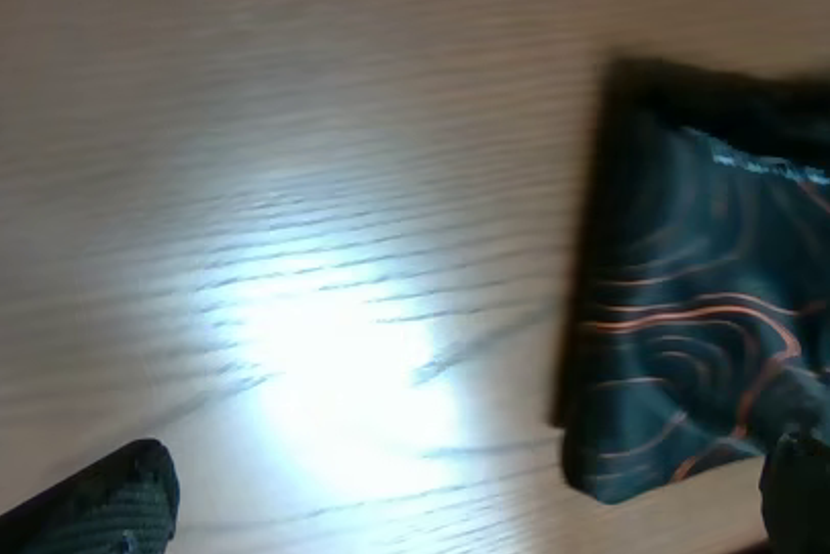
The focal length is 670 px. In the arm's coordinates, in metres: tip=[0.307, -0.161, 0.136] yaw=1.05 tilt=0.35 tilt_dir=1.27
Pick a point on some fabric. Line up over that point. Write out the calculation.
Fabric: at (786, 191)
Going straight down, the gripper lands at: (324, 180)
Gap right in the image: about 0.177 m
Gap up in the image: about -0.014 m
Image right, in the arm's axes = (cos(yaw), sin(yaw)) = (cos(1.05), sin(1.05)) = (0.498, 0.867)
Image up, in the arm's axes = (-sin(yaw), cos(yaw)) = (-0.867, 0.498)
Move = gap right * image right + gap up * image up = 0.177 * (0.498, 0.867) + (-0.014) * (-0.867, 0.498) = (0.100, 0.146) m
Goal = tip + move = (0.307, -0.161) + (0.100, 0.146) = (0.407, -0.015) m
Distance to move = sqrt(0.100^2 + 0.146^2) = 0.177 m
Lined up to begin with (within 0.02 m)? 0.177 >= 0.02, so no
